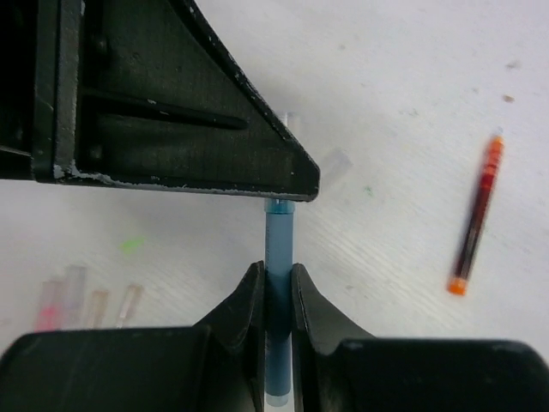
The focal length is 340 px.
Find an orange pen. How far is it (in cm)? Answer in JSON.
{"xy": [458, 282], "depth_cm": 22.3}
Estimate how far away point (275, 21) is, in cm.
26.4
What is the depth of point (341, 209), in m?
0.24
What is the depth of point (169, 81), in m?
0.10
